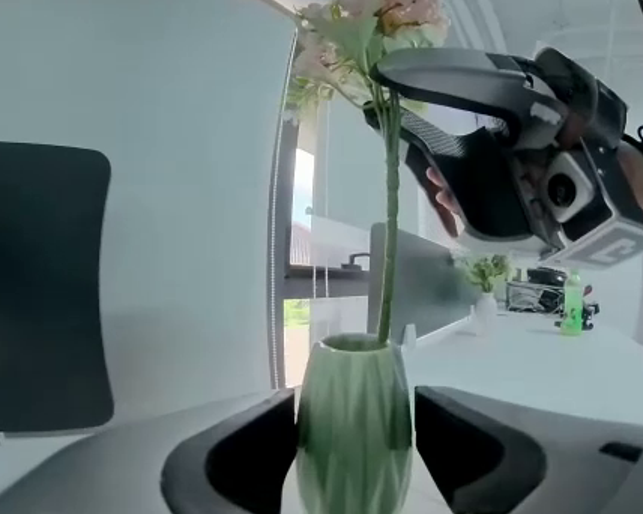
Is the surface at column 401, row 332 at a shallower depth than the faceted green vase near column 353, row 445? Return a boolean. false
need distance the surface at column 284, row 146 to the faceted green vase near column 353, row 445
Answer in a sentence. It comes to 0.642 metres.
How far does the surface at column 505, row 226 lie from the point of view of this shot? Tell me briefly. About 0.101 metres.
Is it more than 0.2 metres from the camera to the surface at column 202, row 383? Return a boolean. true
Estimate the distance from the camera to the surface at column 430, row 286. Tell me briefly. 0.492 metres or so.
Say whether the surface at column 199, row 149 sits closer to the lens than the surface at column 328, row 459 does. Return a boolean. false
